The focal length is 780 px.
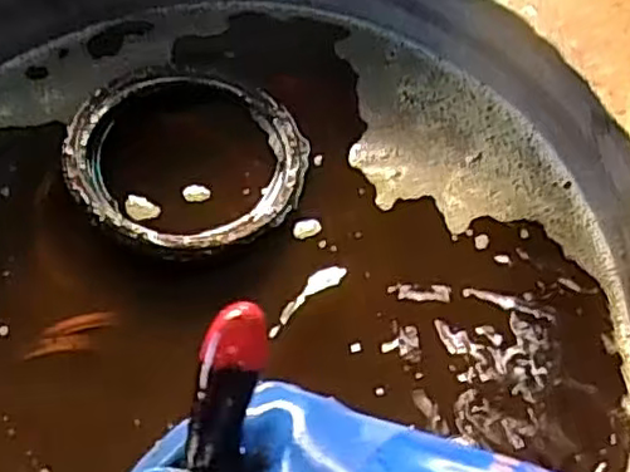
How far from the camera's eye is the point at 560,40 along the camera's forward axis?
102.0 cm

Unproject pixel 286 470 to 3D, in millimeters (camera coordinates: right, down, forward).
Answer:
(-12, 96, 321)

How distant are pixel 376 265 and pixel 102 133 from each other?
0.22 meters

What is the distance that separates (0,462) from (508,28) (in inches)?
16.92

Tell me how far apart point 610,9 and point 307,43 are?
0.58 m

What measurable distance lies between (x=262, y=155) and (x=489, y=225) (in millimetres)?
174

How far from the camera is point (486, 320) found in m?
0.50

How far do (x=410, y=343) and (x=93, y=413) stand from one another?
7.96 inches

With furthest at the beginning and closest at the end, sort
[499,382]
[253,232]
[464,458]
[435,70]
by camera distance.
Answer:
1. [435,70]
2. [253,232]
3. [499,382]
4. [464,458]

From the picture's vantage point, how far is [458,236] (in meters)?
0.53

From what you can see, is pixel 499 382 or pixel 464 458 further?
pixel 499 382

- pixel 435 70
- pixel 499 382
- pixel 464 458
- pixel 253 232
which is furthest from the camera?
pixel 435 70

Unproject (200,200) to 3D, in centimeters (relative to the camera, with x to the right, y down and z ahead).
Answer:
(-8.2, -2.6, 56.2)

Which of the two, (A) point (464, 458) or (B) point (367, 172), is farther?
(B) point (367, 172)

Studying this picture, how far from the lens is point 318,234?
541 mm

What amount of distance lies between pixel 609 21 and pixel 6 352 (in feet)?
2.80

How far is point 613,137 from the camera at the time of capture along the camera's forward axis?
48.8cm

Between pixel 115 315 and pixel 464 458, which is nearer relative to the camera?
pixel 464 458

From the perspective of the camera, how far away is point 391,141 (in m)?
0.57

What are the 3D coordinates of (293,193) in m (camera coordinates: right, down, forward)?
(-0.015, -0.030, 0.557)

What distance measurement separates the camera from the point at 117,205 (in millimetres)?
558

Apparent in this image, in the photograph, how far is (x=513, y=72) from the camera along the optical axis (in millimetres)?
558

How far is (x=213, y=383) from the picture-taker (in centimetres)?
32.3
